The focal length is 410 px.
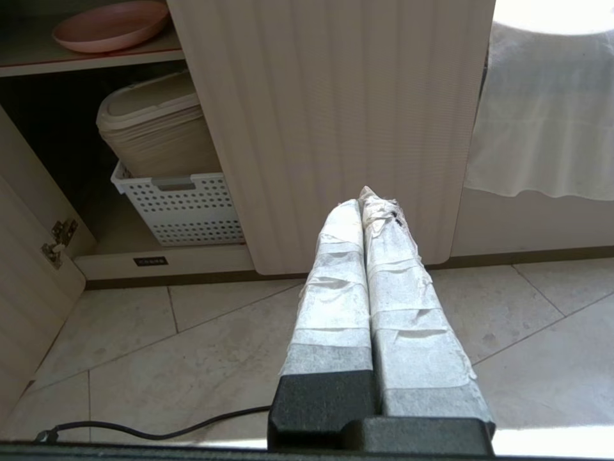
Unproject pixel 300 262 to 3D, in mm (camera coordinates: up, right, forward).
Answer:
(-66, -11, 856)

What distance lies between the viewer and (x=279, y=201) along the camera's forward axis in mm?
739

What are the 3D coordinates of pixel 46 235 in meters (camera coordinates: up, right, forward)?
(-0.010, -0.511, 0.827)

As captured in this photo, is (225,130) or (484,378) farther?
(484,378)

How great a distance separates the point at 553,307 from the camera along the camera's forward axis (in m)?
0.777

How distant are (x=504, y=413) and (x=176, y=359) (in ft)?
2.013

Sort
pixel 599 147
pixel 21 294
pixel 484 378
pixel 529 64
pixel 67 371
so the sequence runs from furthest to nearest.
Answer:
pixel 67 371, pixel 21 294, pixel 484 378, pixel 599 147, pixel 529 64

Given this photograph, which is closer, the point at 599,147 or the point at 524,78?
the point at 524,78

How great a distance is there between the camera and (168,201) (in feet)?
2.762

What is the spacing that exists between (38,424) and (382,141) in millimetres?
801

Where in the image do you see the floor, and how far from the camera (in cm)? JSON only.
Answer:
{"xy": [556, 359], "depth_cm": 70.7}

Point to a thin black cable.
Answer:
(164,436)

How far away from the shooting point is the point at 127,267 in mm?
916

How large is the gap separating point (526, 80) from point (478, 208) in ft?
0.804

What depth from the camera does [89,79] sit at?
3.381ft

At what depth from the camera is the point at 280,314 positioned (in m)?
0.864

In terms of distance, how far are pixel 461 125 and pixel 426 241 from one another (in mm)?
260

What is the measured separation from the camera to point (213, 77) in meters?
0.575

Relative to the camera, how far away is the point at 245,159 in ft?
2.215
